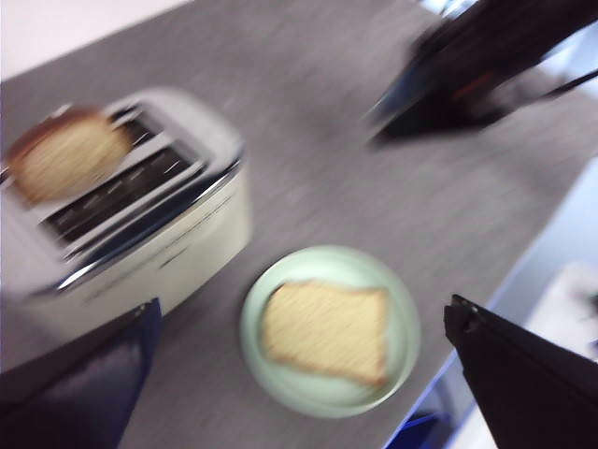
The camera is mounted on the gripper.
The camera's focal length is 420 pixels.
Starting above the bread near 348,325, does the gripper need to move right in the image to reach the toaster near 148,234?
no
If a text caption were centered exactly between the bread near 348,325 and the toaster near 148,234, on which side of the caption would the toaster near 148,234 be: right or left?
left
